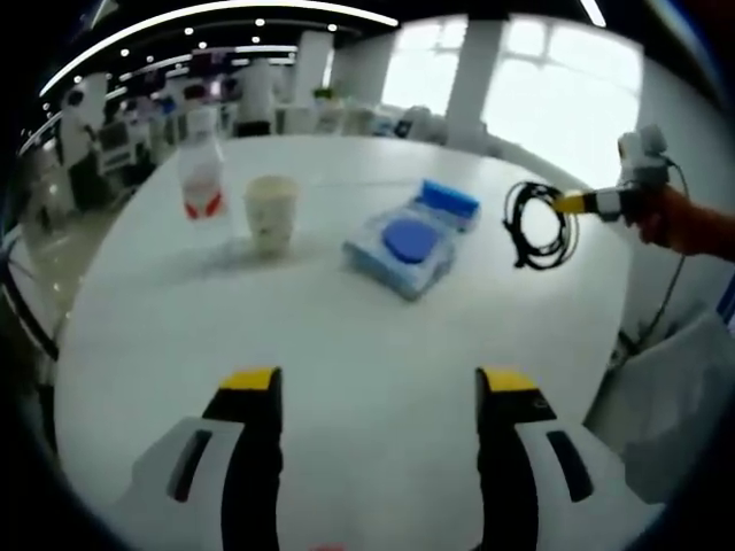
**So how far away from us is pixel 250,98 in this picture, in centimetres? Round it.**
169 centimetres

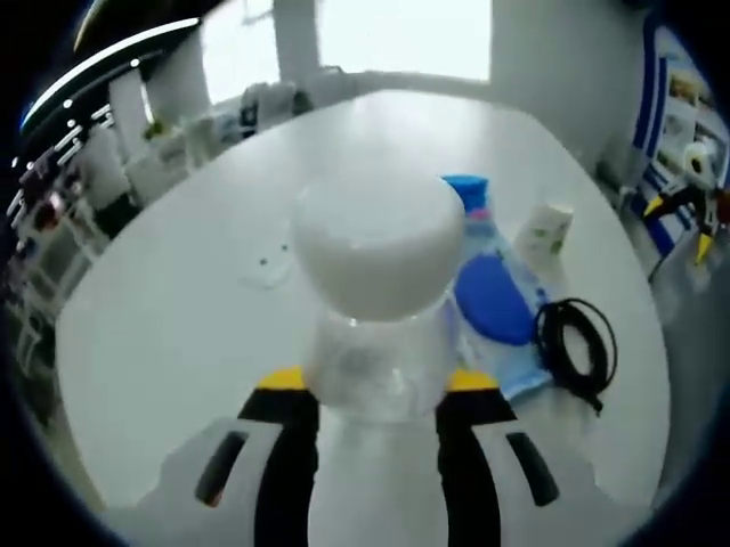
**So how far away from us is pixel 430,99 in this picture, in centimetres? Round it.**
122 centimetres

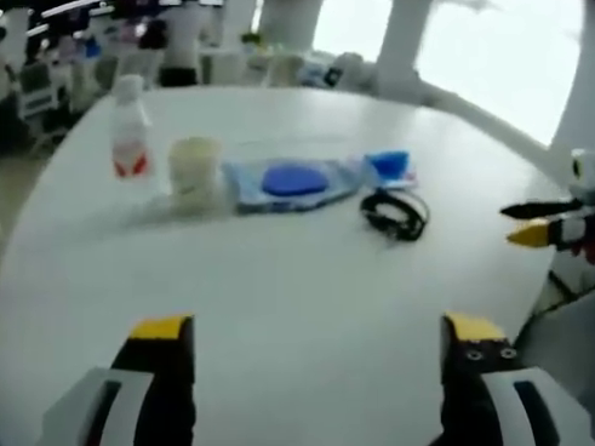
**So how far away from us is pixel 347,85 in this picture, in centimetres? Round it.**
215 centimetres

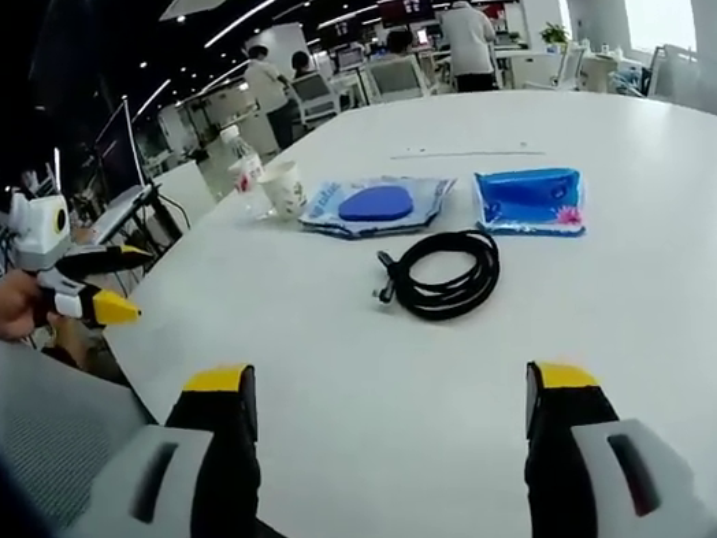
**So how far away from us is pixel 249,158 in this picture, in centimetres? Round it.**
44 centimetres

